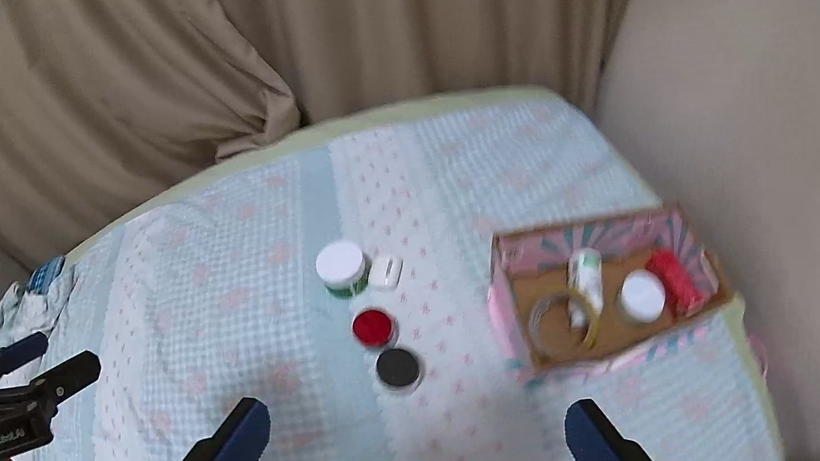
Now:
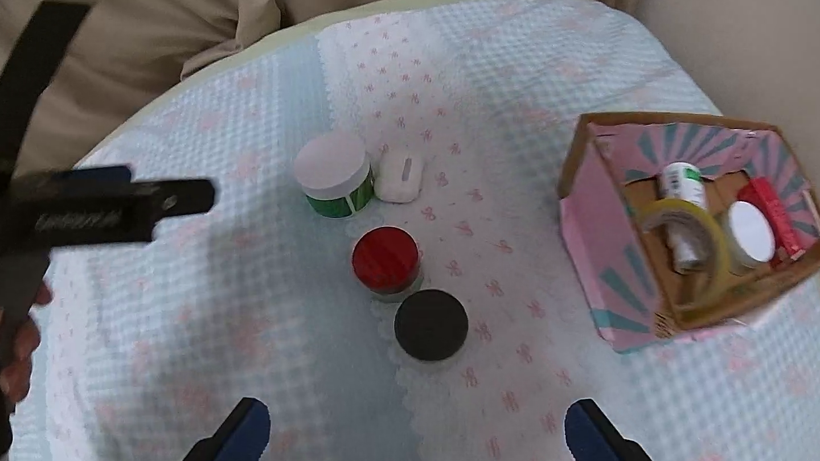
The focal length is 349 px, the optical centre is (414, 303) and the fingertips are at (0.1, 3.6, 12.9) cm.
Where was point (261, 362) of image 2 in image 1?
[290, 389]
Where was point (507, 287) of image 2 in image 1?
[449, 345]
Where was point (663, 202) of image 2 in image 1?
[551, 288]
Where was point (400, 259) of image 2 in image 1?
[381, 329]
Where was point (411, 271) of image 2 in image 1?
[388, 336]
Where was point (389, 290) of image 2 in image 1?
[374, 348]
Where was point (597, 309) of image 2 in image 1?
[508, 358]
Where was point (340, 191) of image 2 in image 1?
[346, 283]
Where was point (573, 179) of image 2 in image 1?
[493, 274]
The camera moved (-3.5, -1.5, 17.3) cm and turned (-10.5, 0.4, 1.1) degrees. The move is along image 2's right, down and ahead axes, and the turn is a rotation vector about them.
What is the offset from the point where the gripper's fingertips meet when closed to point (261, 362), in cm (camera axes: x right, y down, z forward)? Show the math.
Match in image 1: (290, 389)
Lens distortion: too large to triangulate
Depth by eye ≈ 28.7 cm
Right of the camera ≈ -13.7 cm
Down from the camera ≈ 5.3 cm
From the fingertips = (right, down, depth) - fingertips = (-13.7, 5.3, 28.7) - (0.1, 3.6, 12.9) = (-13.8, 1.7, 15.8) cm
Would the fingertips close on that exact spot? no
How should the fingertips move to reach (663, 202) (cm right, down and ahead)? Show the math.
Match in image 1: (551, 288)
Lens distortion: too large to triangulate
Depth by eye ≈ 21.5 cm
Right of the camera ≈ 19.6 cm
Down from the camera ≈ -7.9 cm
From the fingertips = (right, down, depth) - fingertips = (19.6, -7.9, 21.5) - (0.1, 3.6, 12.9) = (19.5, -11.5, 8.6) cm
Would the fingertips close on that exact spot? no
